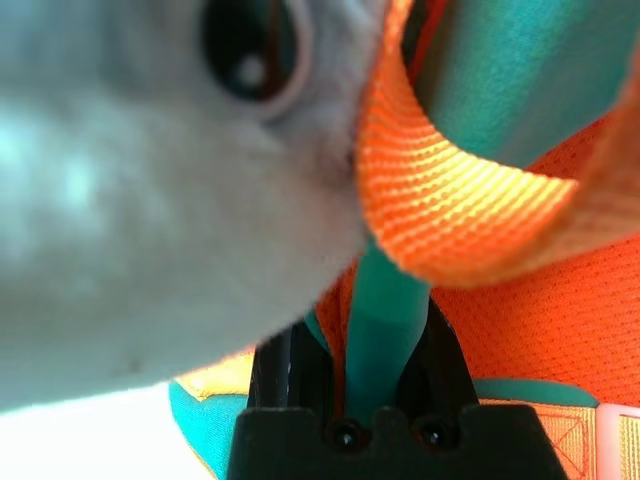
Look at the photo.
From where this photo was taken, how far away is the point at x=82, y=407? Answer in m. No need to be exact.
0.19 meters from the camera.

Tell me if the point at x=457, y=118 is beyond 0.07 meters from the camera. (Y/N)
N

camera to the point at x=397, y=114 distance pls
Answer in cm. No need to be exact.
The depth is 6 centimeters.

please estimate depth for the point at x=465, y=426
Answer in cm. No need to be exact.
It's roughly 6 centimeters from the lens.

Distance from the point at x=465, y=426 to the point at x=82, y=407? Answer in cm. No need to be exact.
~19 centimeters

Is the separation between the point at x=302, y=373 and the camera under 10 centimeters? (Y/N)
Y

